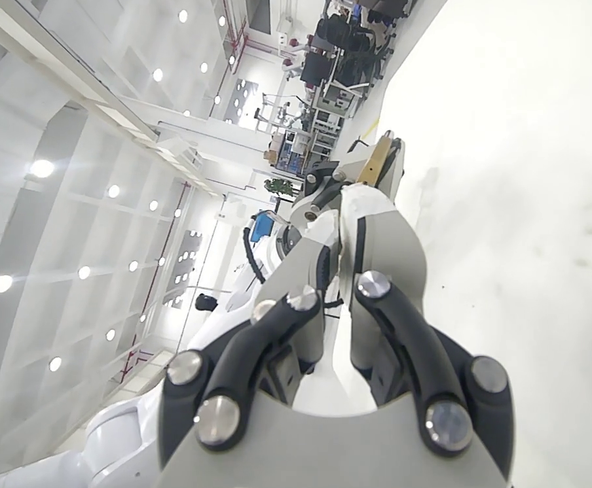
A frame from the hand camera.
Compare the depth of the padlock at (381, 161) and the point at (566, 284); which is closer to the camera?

the point at (566, 284)

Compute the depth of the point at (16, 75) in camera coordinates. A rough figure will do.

around 282 cm

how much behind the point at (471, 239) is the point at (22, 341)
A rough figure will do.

around 371 cm

